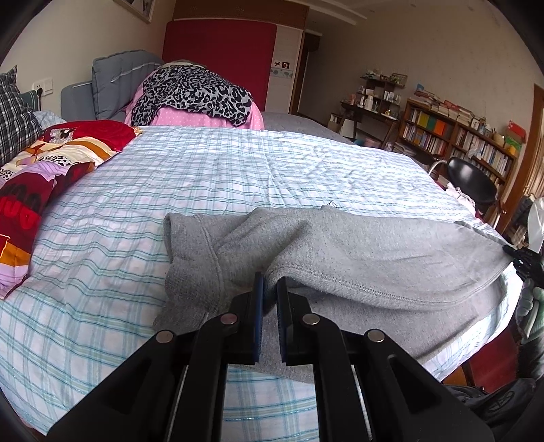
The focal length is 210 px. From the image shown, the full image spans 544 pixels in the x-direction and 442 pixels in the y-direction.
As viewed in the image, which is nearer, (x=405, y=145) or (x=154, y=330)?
(x=154, y=330)

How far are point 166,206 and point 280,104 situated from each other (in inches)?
155.54

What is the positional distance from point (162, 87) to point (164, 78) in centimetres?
9.1

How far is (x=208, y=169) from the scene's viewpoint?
1.490 feet

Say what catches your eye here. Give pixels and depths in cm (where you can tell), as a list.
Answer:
- plaid pillow (14, 112)
- red patterned quilt (44, 163)
- black chair (473, 184)
- plaid bed (221, 177): 42.8 cm

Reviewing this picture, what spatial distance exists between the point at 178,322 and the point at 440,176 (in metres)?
2.660

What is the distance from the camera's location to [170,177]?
1.288 feet

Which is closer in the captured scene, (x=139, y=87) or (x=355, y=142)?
(x=139, y=87)

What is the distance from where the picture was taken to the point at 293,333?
0.071 meters

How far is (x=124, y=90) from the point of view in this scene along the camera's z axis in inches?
38.72

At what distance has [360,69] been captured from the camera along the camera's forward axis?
2846 mm

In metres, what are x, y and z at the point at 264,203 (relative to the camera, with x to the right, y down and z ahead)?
(-0.010, -0.036, 0.373)

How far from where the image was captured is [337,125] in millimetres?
3429

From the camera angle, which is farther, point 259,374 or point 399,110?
point 399,110

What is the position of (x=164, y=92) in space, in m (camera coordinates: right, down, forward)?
(-0.651, -0.810, 0.980)

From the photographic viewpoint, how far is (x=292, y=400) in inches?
5.03

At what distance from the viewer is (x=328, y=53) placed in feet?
11.906

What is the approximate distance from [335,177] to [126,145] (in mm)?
622
